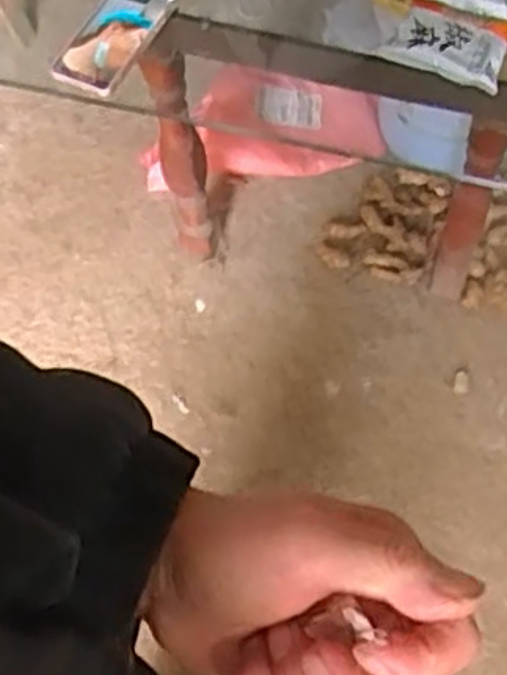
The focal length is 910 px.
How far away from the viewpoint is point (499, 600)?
1357mm

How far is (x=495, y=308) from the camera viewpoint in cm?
147.4

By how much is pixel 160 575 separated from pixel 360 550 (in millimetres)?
78

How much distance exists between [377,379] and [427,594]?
1211 millimetres

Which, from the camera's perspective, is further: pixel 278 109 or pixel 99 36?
pixel 278 109

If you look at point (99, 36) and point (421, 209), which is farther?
point (421, 209)

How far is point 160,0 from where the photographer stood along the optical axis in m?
1.000

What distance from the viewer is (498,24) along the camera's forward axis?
3.154ft

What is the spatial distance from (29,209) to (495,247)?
814 mm

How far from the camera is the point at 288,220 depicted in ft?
4.970

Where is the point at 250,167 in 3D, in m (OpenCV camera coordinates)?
(-0.006, -0.290, 1.525)

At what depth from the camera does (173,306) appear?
4.973ft

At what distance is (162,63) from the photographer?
1.147 metres

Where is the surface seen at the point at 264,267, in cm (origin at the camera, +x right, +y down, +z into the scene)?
(1.9, -11.7, 150.4)

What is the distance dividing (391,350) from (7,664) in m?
1.244

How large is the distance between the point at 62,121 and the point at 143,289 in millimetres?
360

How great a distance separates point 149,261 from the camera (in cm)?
155.1

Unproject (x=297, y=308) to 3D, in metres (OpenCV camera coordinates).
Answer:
(0.070, -0.048, 1.445)

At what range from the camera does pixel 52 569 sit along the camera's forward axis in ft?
0.922

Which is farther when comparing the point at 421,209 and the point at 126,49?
the point at 421,209

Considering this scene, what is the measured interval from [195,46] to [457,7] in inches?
12.21
